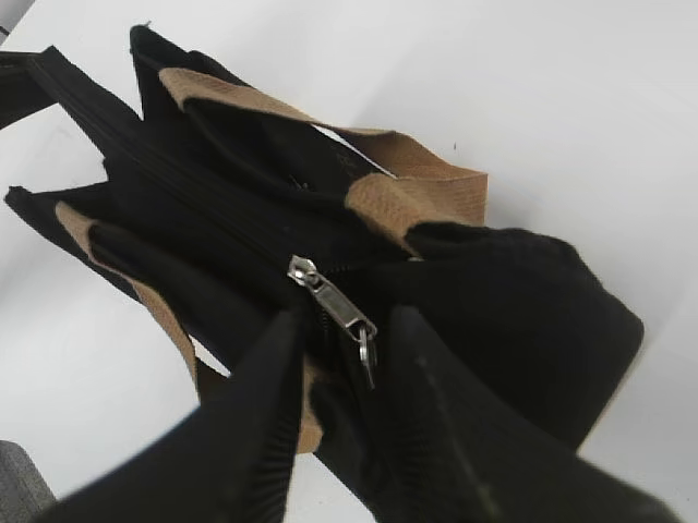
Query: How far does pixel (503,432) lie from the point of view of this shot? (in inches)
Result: Its depth is about 2.9 inches.
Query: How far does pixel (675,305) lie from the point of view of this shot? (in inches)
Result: Approximately 11.7 inches.
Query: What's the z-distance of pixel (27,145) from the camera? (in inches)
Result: 21.5 inches, roughly.
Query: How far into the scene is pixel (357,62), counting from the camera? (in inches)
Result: That's 15.9 inches.
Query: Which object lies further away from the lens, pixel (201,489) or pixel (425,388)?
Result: I think pixel (425,388).
